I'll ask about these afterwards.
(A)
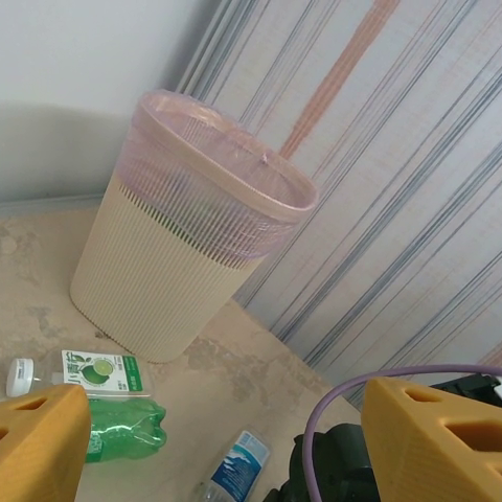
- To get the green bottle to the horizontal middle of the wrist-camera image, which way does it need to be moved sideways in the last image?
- right
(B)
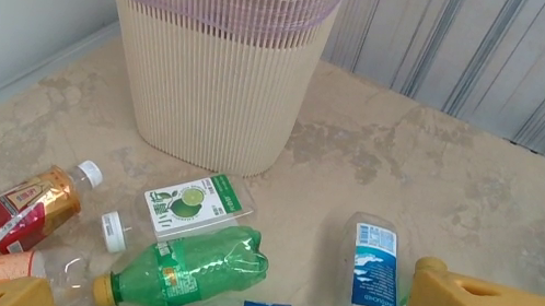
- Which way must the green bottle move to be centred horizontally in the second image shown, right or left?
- right
